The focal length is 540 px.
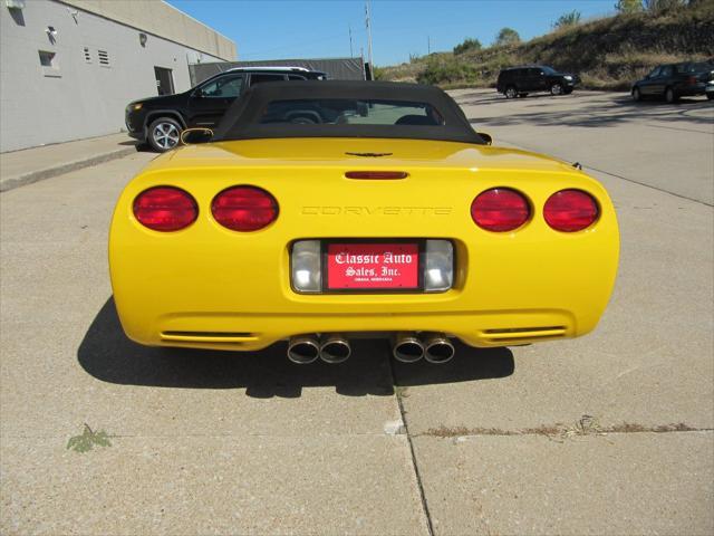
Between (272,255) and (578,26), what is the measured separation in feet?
184

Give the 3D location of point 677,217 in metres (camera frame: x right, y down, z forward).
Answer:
(3.31, -0.52, 5.57)

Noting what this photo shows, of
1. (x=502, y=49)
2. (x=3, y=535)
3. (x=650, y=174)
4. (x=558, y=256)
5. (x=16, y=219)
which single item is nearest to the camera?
(x=3, y=535)

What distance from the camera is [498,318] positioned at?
6.96 ft

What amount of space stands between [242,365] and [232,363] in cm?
6

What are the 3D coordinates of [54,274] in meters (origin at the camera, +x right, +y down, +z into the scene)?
(-2.26, 0.05, 4.02)

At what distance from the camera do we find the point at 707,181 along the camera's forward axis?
729 cm

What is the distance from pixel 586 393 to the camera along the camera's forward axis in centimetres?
254

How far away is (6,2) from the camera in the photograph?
38.1 ft

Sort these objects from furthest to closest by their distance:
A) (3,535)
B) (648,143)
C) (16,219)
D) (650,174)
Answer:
(648,143) → (650,174) → (16,219) → (3,535)

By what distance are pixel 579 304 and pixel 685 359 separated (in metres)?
1.13

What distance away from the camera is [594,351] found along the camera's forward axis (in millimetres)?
2951

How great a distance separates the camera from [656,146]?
1066 cm

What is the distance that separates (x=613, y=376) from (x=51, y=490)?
2.48 meters

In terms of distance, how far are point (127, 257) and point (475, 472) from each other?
1512 millimetres

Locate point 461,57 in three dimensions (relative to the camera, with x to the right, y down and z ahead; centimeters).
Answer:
(1391, -2805, 7206)

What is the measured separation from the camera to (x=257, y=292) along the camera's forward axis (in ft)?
6.56

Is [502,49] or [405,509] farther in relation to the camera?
[502,49]

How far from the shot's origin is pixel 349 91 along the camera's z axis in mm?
3545

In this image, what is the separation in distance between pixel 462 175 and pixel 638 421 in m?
1.32

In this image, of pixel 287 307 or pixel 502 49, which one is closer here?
pixel 287 307

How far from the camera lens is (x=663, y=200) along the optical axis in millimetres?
6355
